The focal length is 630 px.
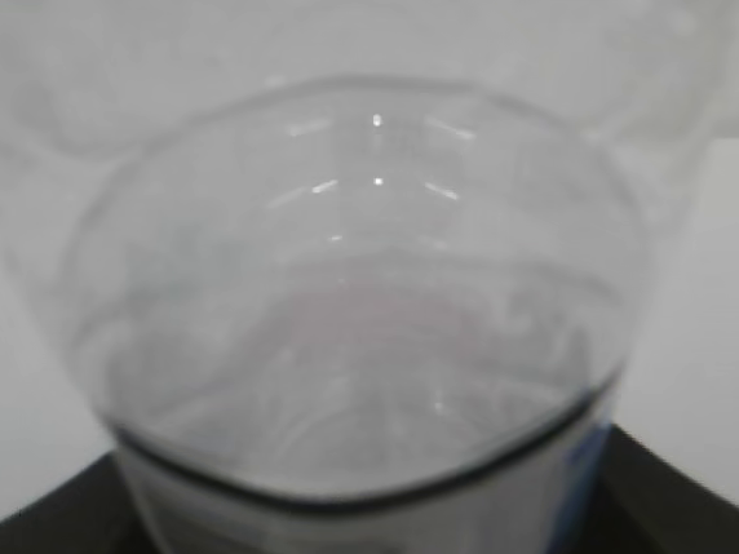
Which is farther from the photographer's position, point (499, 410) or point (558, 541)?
point (499, 410)

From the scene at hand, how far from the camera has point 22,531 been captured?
0.070 meters

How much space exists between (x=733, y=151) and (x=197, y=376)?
259mm

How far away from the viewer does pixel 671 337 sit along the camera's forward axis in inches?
8.46

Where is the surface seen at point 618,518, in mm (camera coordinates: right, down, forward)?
(28, 27, 72)

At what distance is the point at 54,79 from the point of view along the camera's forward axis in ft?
1.160

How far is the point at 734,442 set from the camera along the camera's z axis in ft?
0.594

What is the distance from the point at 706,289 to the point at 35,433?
0.239 m

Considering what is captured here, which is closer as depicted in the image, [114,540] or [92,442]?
[114,540]

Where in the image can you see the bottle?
(362,344)

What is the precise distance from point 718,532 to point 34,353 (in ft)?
0.807

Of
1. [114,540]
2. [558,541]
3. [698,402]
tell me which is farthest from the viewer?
[698,402]

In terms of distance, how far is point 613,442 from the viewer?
89mm

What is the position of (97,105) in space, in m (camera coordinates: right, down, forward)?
(-0.152, -0.096, 0.356)

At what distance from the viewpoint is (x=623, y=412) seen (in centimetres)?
19.5

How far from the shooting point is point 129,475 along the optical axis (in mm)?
83

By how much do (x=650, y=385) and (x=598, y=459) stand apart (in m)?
0.130

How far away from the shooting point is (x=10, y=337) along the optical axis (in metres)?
0.258
